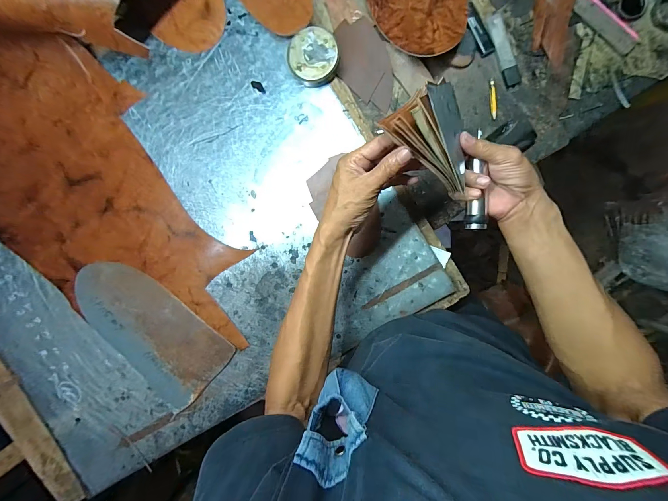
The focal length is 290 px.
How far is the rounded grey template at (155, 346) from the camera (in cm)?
50.9
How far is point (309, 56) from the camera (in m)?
0.429
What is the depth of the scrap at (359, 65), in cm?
46.8
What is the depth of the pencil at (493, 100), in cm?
46.2
